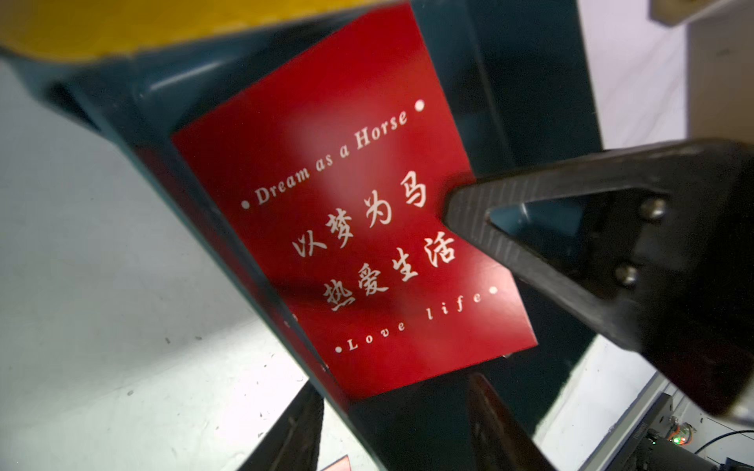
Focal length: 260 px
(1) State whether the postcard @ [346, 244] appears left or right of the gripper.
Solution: left
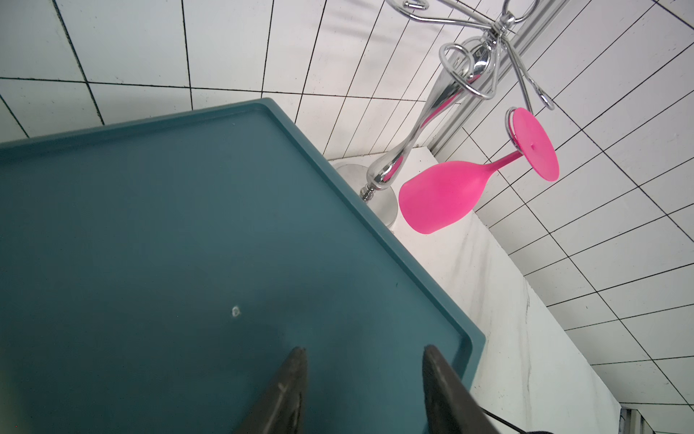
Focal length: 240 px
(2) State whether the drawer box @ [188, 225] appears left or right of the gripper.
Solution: left
